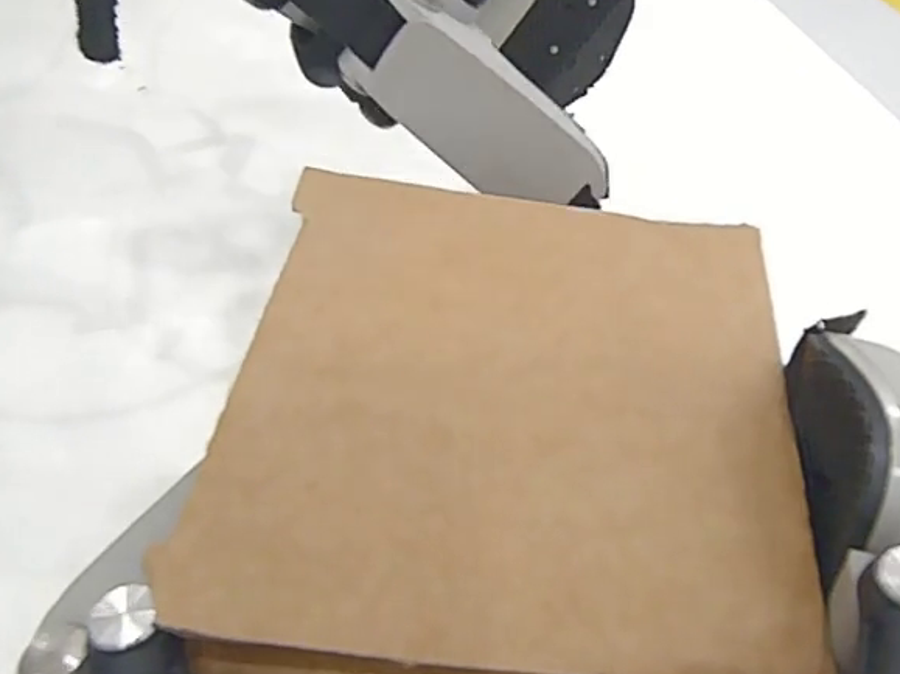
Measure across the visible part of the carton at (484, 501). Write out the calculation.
Actual span ≈ 7.6 cm
Edge pixels: (203, 464), (812, 545)
Apparent span = √((812 − 203)² + (545 − 464)²) = 614 px
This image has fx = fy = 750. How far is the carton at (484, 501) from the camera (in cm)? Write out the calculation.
Depth = focal length × actual span / apparent span = 750 × 7.6 / 614 = 9.3 cm
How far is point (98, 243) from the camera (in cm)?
26.1
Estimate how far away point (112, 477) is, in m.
0.202
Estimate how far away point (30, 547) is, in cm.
18.7
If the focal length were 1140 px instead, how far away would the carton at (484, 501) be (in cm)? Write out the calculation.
Depth = focal length × actual span / apparent span = 1140 × 7.6 / 614 = 14.1 cm
